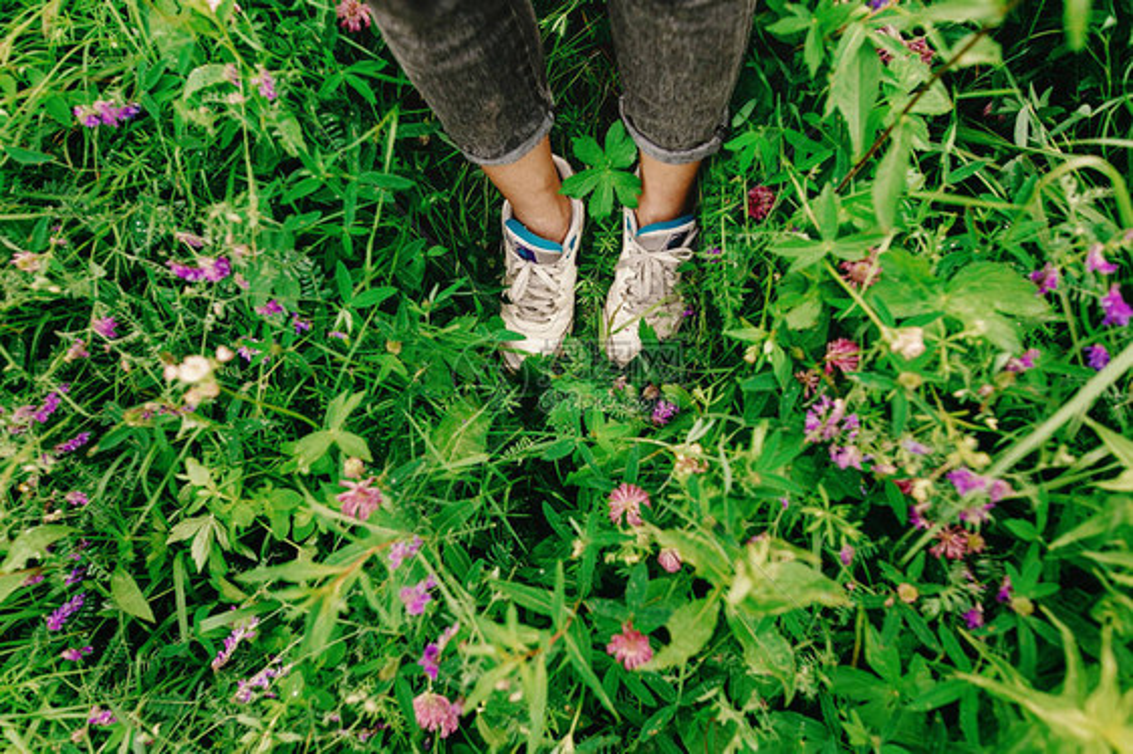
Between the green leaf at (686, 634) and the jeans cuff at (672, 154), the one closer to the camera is the green leaf.
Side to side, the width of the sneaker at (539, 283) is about 8.4 cm.
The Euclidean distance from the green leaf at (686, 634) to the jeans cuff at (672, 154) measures 44.2 cm.
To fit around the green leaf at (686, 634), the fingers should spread 3.3 cm.
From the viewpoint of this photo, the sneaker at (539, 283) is 86.2 cm away.
